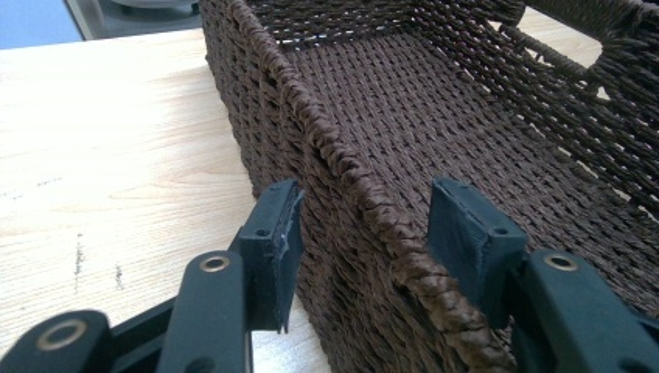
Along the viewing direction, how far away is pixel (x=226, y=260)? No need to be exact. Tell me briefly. Seen from the camera, pixel (x=226, y=260) lies at a depth of 7 cm.
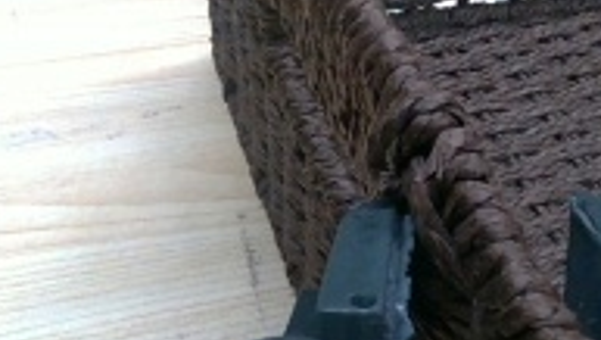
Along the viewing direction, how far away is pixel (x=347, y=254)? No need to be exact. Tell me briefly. Seen from the camera, pixel (x=347, y=254) lies at a depth of 9 cm.
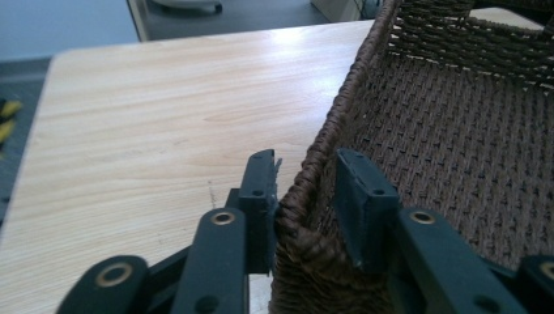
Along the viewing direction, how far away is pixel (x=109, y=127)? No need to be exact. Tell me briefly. Seen from the camera, pixel (x=109, y=127) lies at a depth of 28 cm.
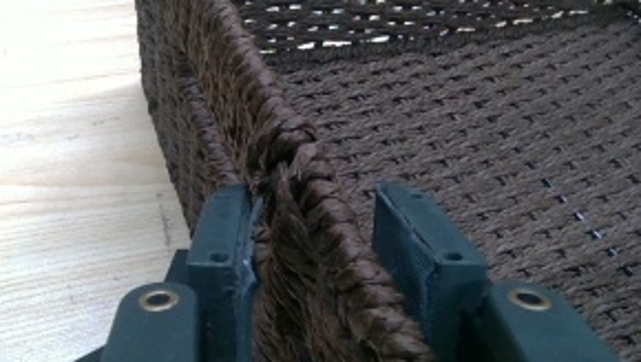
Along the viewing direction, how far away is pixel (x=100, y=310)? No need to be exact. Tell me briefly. Seen from the camera, pixel (x=100, y=310) lies at a depth of 18 cm.
